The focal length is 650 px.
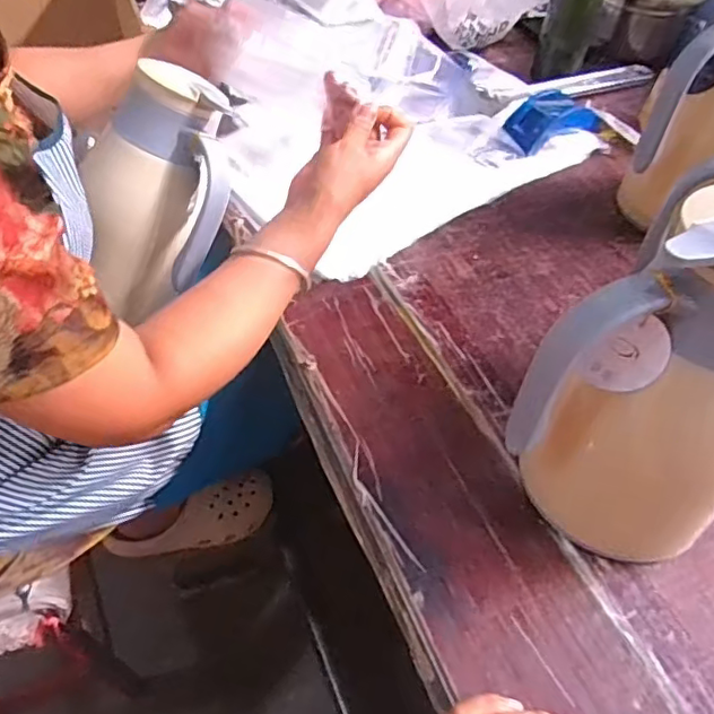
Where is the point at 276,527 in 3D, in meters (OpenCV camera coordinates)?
(-0.141, 0.293, 1.120)

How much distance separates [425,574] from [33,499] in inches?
13.38

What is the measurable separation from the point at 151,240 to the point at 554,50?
2.178ft

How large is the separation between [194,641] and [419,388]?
0.694 metres

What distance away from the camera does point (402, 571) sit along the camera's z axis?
477 mm

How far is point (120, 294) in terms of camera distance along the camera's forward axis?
0.612 meters

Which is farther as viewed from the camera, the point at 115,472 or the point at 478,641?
the point at 115,472

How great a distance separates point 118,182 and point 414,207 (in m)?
0.327

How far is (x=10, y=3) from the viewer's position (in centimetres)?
103.1

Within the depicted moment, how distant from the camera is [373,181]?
0.565 metres

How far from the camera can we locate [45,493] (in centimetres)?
55.5

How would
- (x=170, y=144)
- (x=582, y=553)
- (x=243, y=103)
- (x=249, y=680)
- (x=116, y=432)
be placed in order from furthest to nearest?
1. (x=249, y=680)
2. (x=243, y=103)
3. (x=170, y=144)
4. (x=582, y=553)
5. (x=116, y=432)

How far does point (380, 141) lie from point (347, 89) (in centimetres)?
5.2

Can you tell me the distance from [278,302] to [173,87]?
0.704 feet

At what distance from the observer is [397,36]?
2.373ft

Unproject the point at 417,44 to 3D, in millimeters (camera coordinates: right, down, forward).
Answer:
(69, -359, 741)

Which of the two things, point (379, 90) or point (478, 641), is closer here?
point (478, 641)

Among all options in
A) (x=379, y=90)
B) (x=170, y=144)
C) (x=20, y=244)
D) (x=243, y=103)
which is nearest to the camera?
(x=20, y=244)

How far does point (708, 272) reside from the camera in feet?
1.143

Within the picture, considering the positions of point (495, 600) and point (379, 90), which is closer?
point (495, 600)

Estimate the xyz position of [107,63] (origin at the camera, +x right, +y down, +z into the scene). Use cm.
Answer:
(-28.7, -33.8, 71.7)

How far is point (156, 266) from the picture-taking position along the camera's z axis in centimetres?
61.6

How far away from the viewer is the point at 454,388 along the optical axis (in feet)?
1.944
